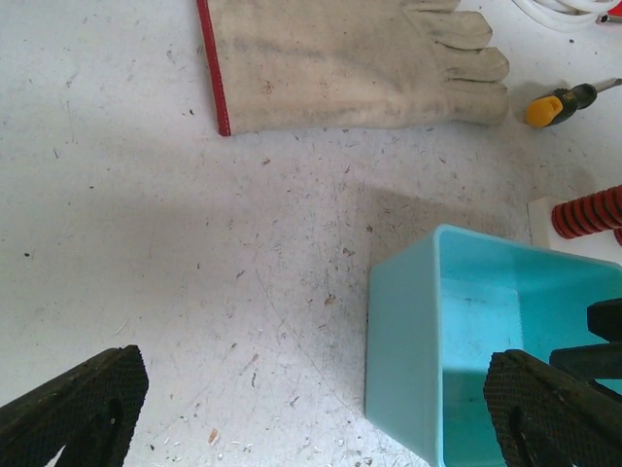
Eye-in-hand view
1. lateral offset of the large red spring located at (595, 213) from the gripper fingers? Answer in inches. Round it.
About 8 in right.
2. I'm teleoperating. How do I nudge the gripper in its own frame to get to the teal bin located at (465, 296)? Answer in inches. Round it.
It's 4 in right, 3 in down and 6 in forward.
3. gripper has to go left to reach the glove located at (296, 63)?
yes
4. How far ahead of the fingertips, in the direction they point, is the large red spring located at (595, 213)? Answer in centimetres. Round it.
Approximately 18 cm.
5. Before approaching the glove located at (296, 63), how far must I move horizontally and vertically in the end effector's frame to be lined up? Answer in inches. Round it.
In the gripper frame, pointing the fingers straight at the glove located at (296, 63) calls for a shift of 1 in left and 3 in up.
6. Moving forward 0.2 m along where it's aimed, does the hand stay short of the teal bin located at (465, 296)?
no
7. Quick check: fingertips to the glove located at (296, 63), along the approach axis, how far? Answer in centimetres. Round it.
Around 19 cm forward.
